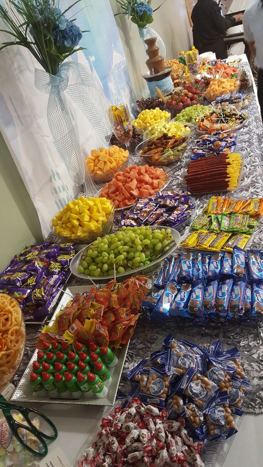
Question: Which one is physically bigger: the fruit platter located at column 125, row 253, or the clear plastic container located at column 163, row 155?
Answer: the fruit platter

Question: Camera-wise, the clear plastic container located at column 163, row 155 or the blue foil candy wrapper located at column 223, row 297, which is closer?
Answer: the blue foil candy wrapper

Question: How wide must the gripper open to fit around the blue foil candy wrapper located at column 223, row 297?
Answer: about 4 cm

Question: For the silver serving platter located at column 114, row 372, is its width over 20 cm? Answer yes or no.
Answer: yes

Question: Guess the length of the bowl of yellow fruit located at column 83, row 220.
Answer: about 27 cm

